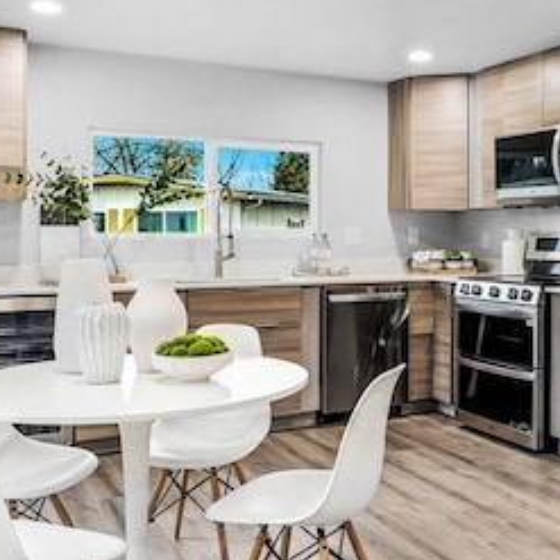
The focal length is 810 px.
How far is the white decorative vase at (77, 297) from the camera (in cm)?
255.7
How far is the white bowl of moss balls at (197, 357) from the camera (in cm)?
239.1
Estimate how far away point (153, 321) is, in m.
2.611
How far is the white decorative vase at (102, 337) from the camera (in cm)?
237.1
